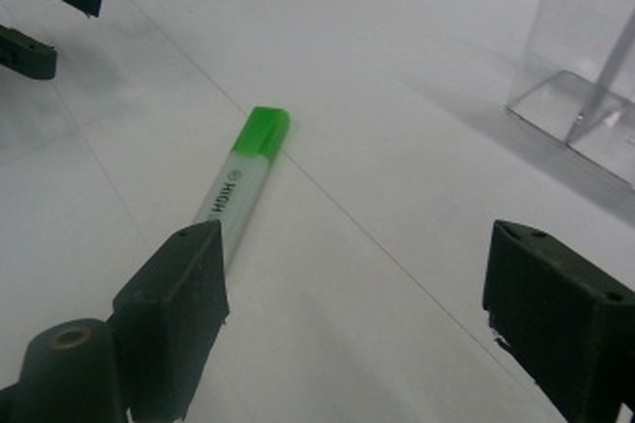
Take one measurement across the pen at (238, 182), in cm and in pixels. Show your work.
Real size ≈ 2.4 cm
Edge pixels: (219, 174), (260, 192)
Size in pixels = √((260 - 219)² + (192 - 174)²) = 45 px
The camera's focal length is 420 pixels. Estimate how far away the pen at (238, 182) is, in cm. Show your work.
Depth = focal length × real size / size in pixels = 420 × 2.4 / 45 = 22.4 cm
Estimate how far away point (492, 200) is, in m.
0.217
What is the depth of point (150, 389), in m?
0.070
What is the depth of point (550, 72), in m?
0.218
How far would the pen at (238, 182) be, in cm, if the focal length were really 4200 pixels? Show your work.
Depth = focal length × real size / size in pixels = 4200 × 2.4 / 45 = 224.0 cm
